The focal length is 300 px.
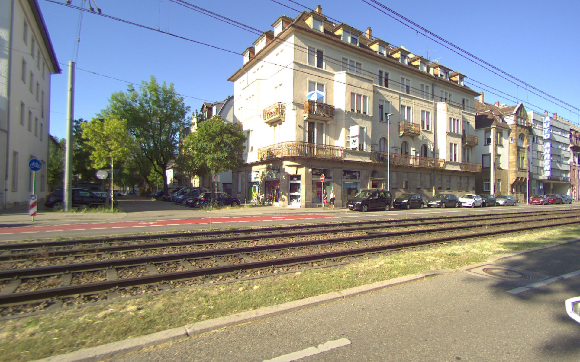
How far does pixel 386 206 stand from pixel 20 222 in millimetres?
24533

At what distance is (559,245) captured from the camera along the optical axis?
8441 millimetres

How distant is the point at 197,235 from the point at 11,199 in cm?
2316

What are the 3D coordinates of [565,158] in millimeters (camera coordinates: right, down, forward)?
(60597, -5182, 65921)

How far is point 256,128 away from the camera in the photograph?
30784mm

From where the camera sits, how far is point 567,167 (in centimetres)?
6684

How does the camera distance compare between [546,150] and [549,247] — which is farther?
[546,150]

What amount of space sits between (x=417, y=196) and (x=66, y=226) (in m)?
28.0

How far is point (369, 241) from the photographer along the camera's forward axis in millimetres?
9117

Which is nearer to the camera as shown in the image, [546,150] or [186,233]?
[186,233]

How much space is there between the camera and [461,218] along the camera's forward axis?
17.8 metres

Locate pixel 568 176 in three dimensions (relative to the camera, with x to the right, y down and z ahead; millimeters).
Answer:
(62402, -1494, 67227)

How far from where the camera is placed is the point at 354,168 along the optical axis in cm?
3082

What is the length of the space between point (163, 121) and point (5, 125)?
2094cm

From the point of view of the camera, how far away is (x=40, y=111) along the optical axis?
107ft

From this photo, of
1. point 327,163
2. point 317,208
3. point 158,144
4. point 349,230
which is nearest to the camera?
point 349,230

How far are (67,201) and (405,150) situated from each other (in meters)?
33.4

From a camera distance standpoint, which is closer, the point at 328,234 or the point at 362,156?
the point at 328,234

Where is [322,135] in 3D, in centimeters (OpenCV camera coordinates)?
(289, -438, 2854)

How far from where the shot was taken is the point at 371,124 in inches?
1270

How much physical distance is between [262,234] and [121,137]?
18546 mm

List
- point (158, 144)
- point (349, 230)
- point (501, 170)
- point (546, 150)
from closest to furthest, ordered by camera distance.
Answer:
point (349, 230) → point (158, 144) → point (501, 170) → point (546, 150)

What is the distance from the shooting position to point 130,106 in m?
39.7
